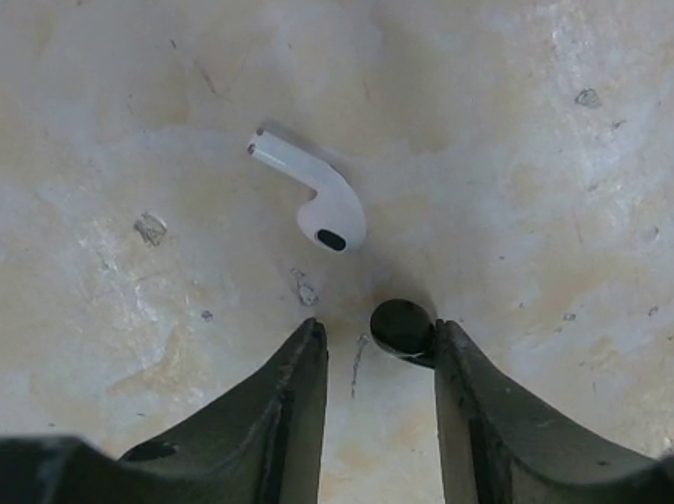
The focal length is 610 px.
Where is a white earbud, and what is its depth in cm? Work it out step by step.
Location: (333, 223)
Opposite edges: (277, 137), (355, 250)
Size in the image = sqrt((355 - 277)^2 + (250 - 137)^2) = 137 px
True size: about 3.1 cm
Distance from the camera = focal length * true size / size in the image = 610 * 3.1 / 137 = 13.8 cm
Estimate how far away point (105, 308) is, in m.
0.148
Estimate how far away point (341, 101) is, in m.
0.133
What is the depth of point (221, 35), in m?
0.126
